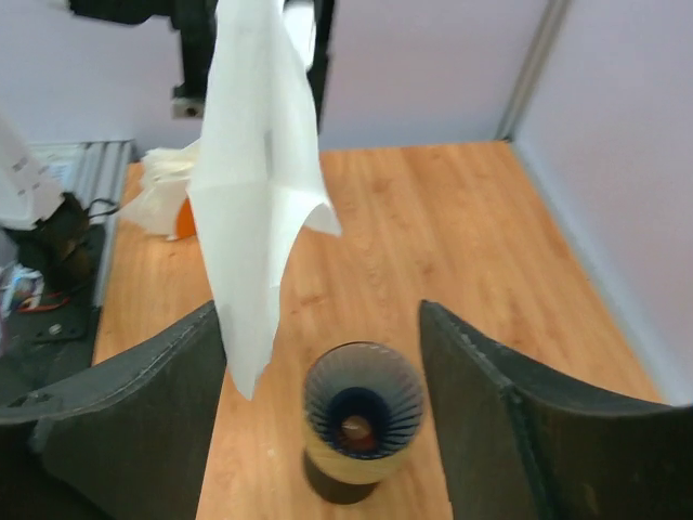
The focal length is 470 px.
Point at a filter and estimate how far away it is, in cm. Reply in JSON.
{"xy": [362, 385], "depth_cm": 41.7}
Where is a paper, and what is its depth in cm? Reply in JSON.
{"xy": [257, 190], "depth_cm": 12.1}
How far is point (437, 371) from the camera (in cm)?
12.5
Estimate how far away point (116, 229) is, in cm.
71.8
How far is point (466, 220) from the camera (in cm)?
76.6
